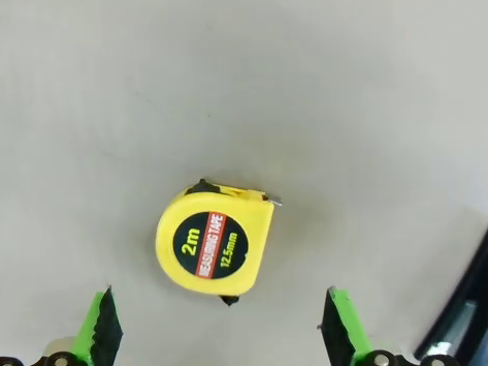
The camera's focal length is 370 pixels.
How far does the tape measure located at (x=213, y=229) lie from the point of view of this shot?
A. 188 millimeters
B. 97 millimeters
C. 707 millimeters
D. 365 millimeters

A.

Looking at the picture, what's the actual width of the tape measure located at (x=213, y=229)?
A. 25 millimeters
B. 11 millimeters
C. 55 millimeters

C.

